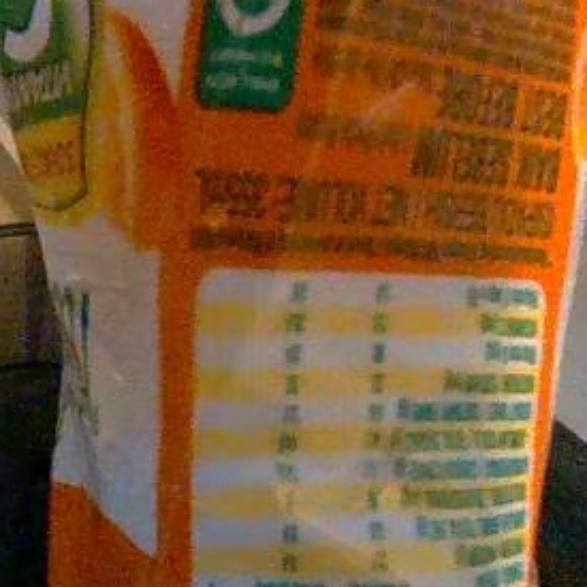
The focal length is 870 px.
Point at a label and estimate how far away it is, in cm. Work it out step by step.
Position in the image: (368, 400)
Edges: (196, 516), (529, 527)
Span in pixels = sqrt((529 - 196)^2 + (527 - 516)^2) = 333 px
Physical span ≈ 2.4 cm
Distance = focal length * physical span / span in pixels = 870 * 2.4 / 333 = 6.3 cm
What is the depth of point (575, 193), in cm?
6.1
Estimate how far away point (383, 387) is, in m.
0.057
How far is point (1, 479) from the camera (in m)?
0.071
